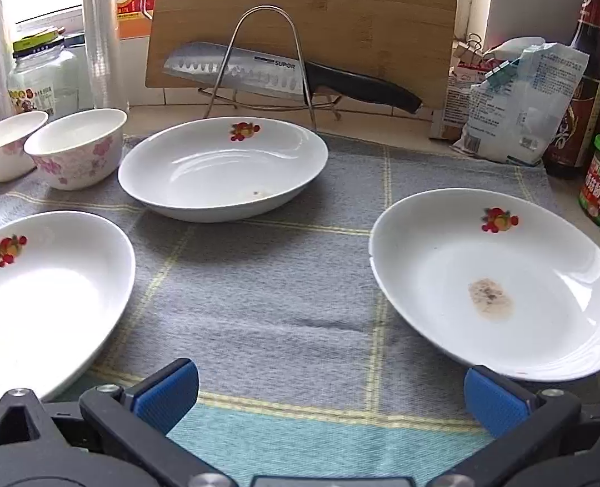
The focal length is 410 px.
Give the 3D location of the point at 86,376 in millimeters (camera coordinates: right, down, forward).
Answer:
(-121, 72, 201)

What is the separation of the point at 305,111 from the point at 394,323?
0.36 metres

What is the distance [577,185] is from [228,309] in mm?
410

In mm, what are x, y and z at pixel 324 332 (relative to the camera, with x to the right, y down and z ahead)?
(14, 51, 233)

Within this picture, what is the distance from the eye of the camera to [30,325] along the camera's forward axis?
0.22 meters

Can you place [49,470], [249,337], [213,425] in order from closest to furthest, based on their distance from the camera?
[49,470], [213,425], [249,337]

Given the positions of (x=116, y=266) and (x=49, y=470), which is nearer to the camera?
(x=49, y=470)

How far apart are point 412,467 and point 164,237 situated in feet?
0.77

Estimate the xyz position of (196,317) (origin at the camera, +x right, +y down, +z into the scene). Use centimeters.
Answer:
(-6.2, 4.3, 23.9)

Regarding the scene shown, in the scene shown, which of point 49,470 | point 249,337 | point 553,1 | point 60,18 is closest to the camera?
point 49,470

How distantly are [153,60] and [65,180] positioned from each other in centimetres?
19.7

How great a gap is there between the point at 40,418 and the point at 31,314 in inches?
8.01

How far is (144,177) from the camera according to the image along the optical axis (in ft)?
1.13

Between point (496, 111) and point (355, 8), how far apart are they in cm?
19.0

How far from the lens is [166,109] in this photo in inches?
21.55

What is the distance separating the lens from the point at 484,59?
42.2cm

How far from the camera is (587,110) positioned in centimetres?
35.3

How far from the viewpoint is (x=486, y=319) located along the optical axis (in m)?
0.23

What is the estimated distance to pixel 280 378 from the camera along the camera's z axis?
0.682ft

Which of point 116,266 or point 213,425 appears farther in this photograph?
point 116,266

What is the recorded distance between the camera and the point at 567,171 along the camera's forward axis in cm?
40.2

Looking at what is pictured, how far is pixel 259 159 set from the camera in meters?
0.39

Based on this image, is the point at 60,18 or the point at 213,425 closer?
the point at 213,425
